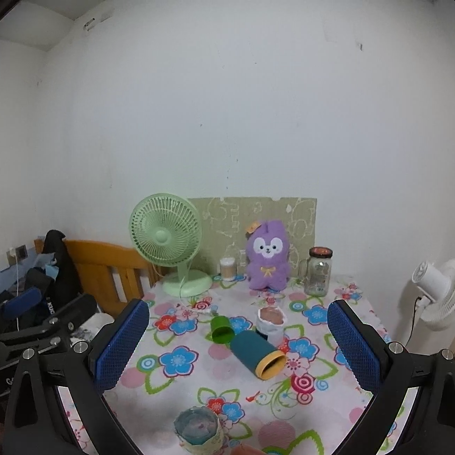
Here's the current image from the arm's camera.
Question: Which is at less depth: the purple plush toy or the green desk fan?
Answer: Checking the purple plush toy against the green desk fan, the one with less depth is the green desk fan.

Question: Give the depth of the small white pot relative to the camera. (in centimeters) A rough figure will do.
Answer: Looking through the camera, the small white pot is about 41 centimeters away.

Question: how wide would u say the purple plush toy is
(in centimeters) A rough figure will do.
Answer: The true width of the purple plush toy is 13 centimeters.

Question: Give an estimate of the overall length of the purple plush toy. (in centimeters) A rough figure will do.
Answer: Judging from the image, the purple plush toy is about 22 centimeters long.

Question: I'd like the distance from the camera to the small green cup. (in centimeters) A rough figure will do.
Answer: Along the camera's viewing axis, the small green cup is 47 centimeters out.

